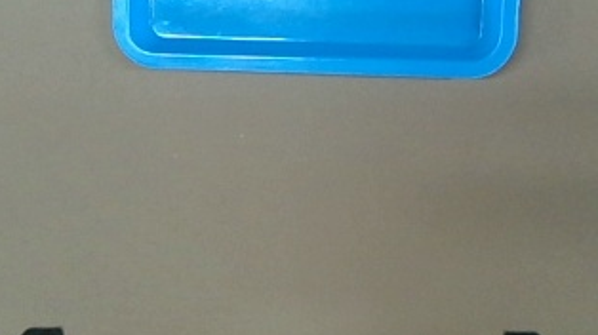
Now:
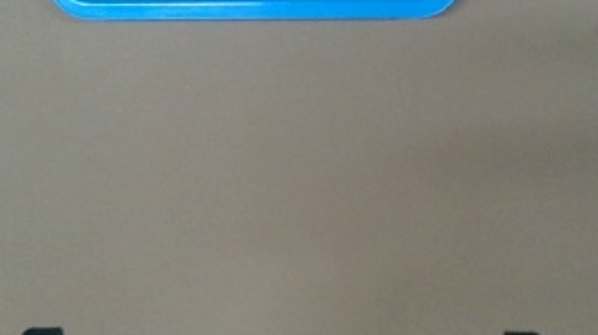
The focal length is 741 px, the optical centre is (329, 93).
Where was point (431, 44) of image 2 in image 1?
[480, 104]
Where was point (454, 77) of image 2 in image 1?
[501, 136]
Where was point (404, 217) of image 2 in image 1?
[448, 272]
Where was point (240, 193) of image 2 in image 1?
[289, 241]
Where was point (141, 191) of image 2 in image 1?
[193, 235]
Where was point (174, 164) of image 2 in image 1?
[225, 210]
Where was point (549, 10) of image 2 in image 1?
[597, 75]
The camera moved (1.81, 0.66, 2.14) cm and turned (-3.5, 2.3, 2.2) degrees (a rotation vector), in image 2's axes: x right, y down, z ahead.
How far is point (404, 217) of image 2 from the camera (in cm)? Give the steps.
Match in image 1: (448, 272)
Lens distortion: small
With the camera's turn undone = (448, 272) rotated by (3.5, -2.3, -2.2) degrees = (422, 220)
Parallax in x = 422 - 404 = 18 px
Pixels from centre = 422 - 329 = 93 px
Depth = (focal length · move right - pixels from centre · move ahead) / parallax = (741 · 1.81 - 93 · 2.14) / 18 = (1341.21 - 199.02) / 18 = 1142.19 / 18 = 63.5 cm
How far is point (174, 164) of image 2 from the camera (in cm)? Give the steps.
Match in image 1: (225, 210)
Lens distortion: small
With the camera's turn undone = (225, 210) rotated by (3.5, -2.3, -2.2) degrees = (199, 169)
Parallax in x = 199 - 174 = 25 px
Pixels from centre = 199 - 329 = -130 px
Depth = (focal length · move right - pixels from centre · move ahead) / parallax = (741 · 1.81 - (-130) · 2.14) / 25 = (1341.21 - (-278.2)) / 25 = 1619.41 / 25 = 64.8 cm
